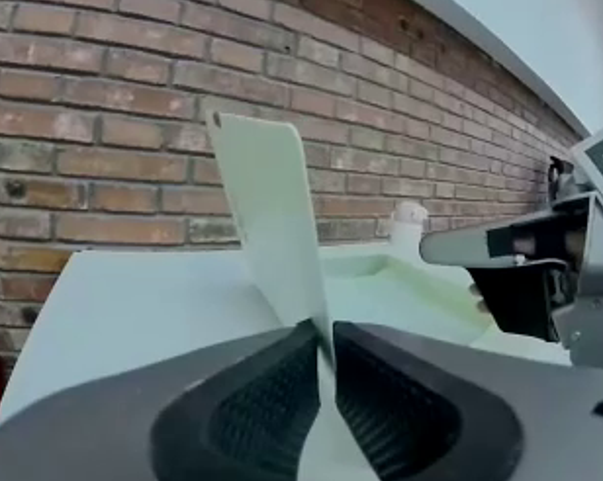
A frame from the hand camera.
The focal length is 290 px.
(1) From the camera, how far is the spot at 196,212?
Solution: ~55.2 centimeters.
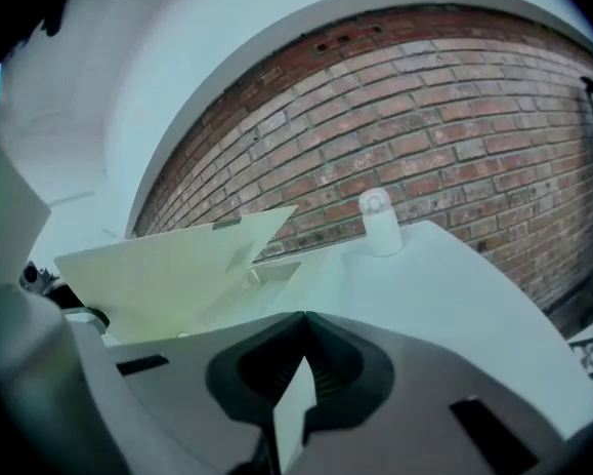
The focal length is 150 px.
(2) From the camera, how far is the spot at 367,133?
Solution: ~35.1 centimeters.
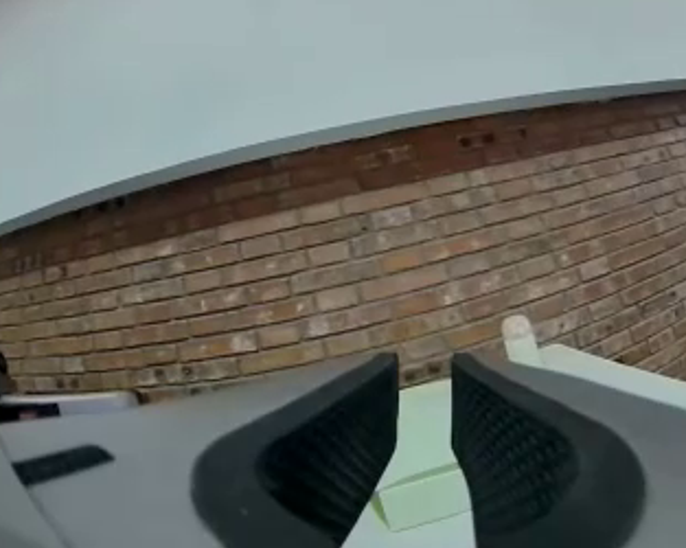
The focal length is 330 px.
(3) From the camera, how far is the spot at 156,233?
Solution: ~95.4 centimeters.
